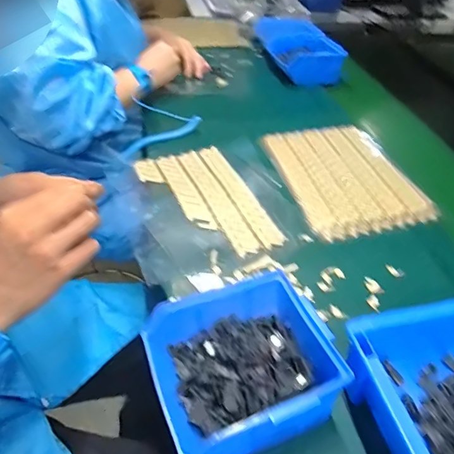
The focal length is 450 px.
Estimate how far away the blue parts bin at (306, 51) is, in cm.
99.8
